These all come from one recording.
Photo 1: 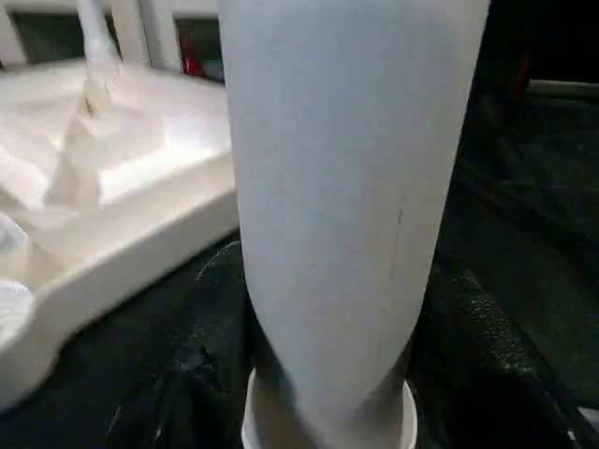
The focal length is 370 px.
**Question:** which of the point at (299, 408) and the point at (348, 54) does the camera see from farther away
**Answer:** point at (299, 408)

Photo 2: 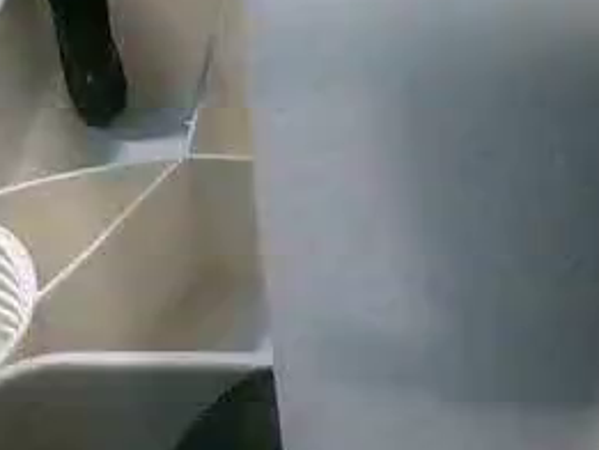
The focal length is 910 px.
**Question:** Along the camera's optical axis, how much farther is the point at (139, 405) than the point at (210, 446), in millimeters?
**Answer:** 87

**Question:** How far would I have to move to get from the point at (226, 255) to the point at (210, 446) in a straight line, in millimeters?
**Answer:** 152

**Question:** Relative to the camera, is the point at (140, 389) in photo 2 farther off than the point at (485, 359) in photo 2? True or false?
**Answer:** true

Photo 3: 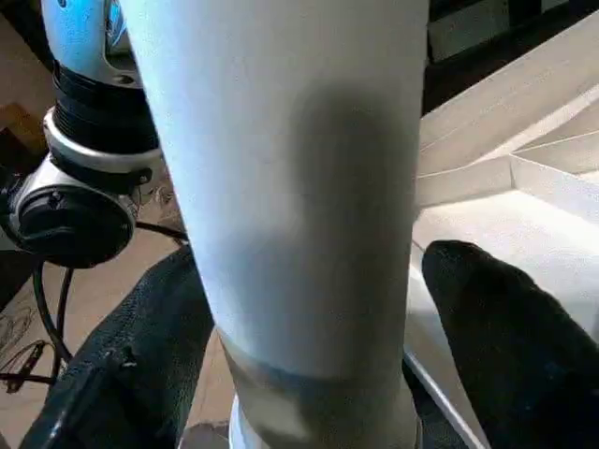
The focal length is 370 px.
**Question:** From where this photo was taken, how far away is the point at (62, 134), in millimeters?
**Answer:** 238

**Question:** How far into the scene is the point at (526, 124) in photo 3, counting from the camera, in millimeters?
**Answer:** 387

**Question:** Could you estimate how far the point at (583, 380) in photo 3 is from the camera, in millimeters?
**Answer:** 57

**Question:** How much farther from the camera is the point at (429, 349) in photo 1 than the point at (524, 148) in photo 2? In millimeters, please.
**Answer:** 21

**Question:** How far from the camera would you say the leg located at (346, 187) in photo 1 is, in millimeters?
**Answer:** 53

